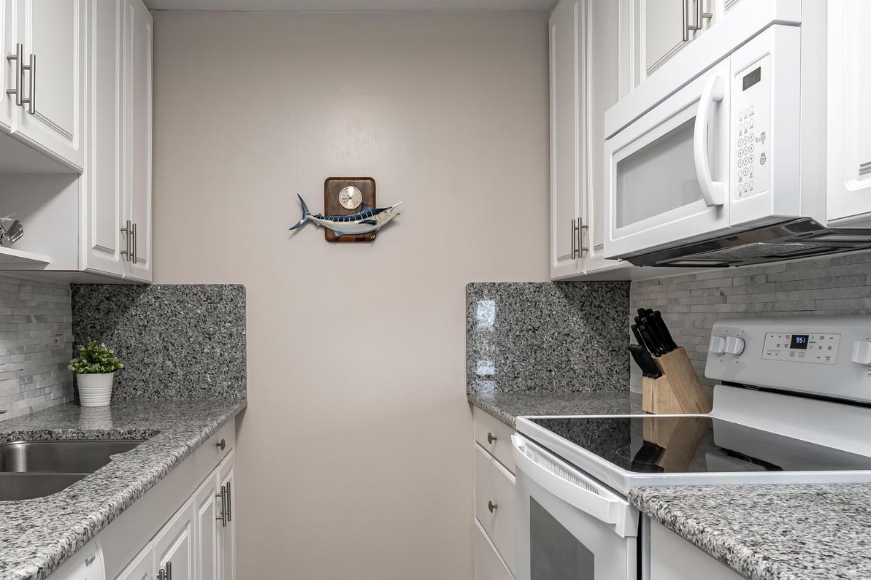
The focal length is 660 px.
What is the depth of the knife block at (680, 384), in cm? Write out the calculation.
Edges: (642, 402), (711, 402)
True size ≈ 21.9 cm
Apparent size = 711 − 642 = 69 px
Depth = focal length × true size / apparent size = 660 × 21.9 / 69 = 209.5 cm
